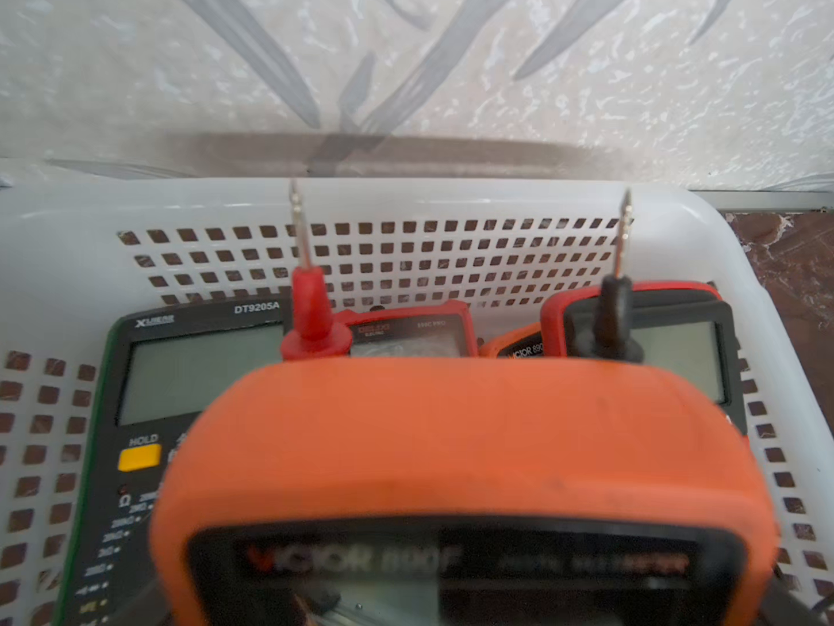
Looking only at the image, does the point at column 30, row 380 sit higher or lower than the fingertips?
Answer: higher
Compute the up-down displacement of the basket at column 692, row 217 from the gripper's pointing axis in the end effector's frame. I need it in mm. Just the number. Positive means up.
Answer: +18
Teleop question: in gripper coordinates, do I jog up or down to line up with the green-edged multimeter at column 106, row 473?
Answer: down
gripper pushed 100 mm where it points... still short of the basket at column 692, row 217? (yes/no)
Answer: yes
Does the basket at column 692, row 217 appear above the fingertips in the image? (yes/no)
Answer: yes
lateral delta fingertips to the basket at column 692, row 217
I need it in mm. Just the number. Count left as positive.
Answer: -130
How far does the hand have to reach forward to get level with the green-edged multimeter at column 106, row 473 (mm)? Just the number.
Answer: 36
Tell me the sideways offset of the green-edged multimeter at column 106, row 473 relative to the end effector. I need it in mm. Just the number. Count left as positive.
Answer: +134
